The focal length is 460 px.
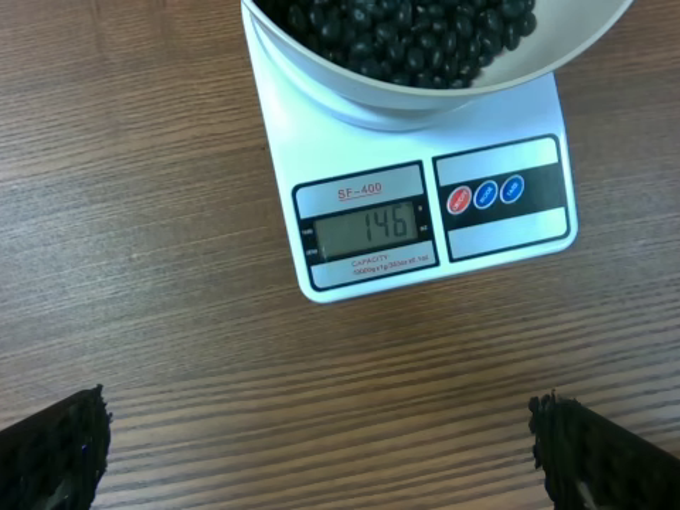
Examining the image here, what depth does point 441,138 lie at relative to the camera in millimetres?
234

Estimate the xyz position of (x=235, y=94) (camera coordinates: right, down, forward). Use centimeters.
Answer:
(-5.7, -8.8, 25.0)

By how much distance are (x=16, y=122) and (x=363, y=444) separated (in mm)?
256

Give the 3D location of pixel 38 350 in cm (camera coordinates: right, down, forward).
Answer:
(-16.1, 5.1, 24.1)

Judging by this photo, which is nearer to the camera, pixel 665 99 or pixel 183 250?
pixel 183 250

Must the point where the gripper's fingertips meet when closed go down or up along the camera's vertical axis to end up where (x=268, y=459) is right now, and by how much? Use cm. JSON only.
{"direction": "down", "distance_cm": 7.8}

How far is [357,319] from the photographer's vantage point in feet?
0.834

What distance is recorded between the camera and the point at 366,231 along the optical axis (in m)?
0.236

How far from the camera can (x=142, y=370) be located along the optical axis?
245 millimetres

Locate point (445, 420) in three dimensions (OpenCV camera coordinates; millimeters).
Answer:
(59, 92, 257)

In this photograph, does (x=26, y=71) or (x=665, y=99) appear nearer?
(x=26, y=71)

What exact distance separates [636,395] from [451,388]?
11.0cm

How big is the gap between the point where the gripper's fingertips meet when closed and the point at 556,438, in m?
0.046

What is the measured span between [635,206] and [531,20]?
0.422ft

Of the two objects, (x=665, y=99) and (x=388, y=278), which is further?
(x=665, y=99)

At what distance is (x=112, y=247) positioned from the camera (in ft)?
0.802

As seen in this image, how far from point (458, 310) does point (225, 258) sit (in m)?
0.132

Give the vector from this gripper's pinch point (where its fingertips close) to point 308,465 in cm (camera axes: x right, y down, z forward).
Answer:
(-1.5, 8.2, 15.7)

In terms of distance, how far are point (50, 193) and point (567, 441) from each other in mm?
261

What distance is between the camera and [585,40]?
0.158 m

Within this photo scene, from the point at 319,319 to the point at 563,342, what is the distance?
0.140 metres

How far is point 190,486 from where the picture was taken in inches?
9.73

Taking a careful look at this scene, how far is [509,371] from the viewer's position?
0.260 m

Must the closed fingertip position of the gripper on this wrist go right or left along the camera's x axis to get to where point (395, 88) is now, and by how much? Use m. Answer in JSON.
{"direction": "right", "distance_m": 0.021}

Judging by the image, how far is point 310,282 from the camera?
0.236m
